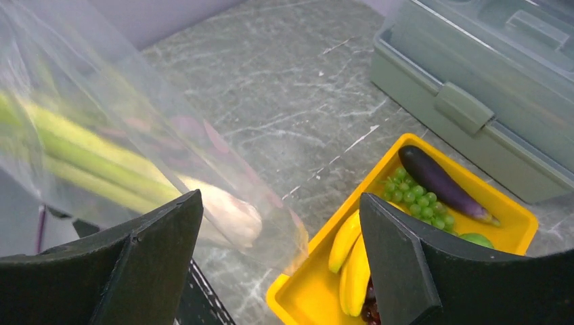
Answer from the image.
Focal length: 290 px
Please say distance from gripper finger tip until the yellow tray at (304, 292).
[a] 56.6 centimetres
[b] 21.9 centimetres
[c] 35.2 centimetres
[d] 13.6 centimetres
c
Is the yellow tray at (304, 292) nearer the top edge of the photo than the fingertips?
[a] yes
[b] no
b
